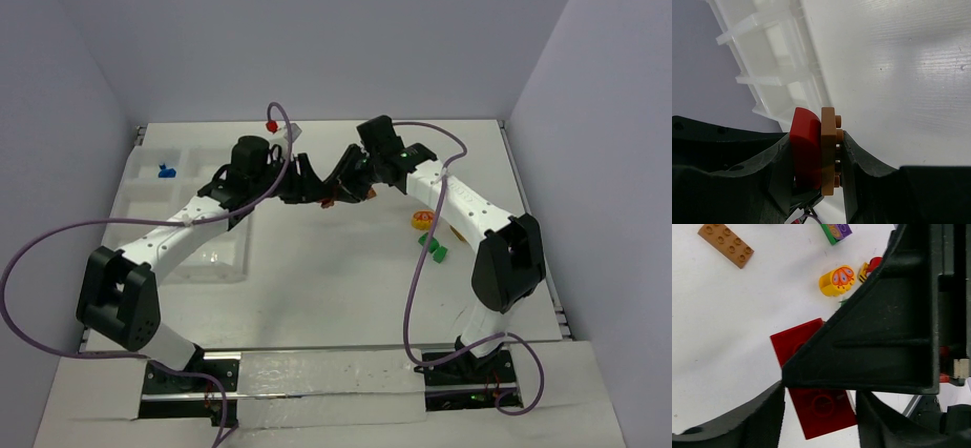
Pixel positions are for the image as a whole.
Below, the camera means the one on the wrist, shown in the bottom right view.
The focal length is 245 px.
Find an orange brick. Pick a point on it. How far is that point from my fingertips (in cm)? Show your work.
Where the fingertips would meet: at (818, 385), depth ~ 14.9 cm
Orange brick: at (726, 242), depth ~ 31.3 cm
Forward = object depth - fingertip depth = 31.3 - 14.9 = 16.4 cm
Right of the fingertips ~ -12.7 cm
Down from the fingertips ~ -16.5 cm
Distance = sqrt(forward**2 + right**2 + down**2) = sqrt(16.4**2 + (-12.7)**2 + (-16.5)**2) = 26.5 cm
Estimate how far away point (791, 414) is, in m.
0.360
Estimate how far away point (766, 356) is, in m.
0.343
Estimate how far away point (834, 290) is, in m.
0.406
